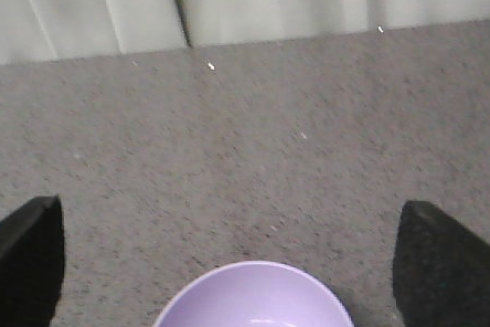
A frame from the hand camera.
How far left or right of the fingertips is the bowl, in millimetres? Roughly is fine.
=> 17 mm to the right
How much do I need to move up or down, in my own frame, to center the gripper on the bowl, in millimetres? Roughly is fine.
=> 207 mm down
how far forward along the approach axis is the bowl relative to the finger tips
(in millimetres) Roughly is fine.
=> about 200 mm
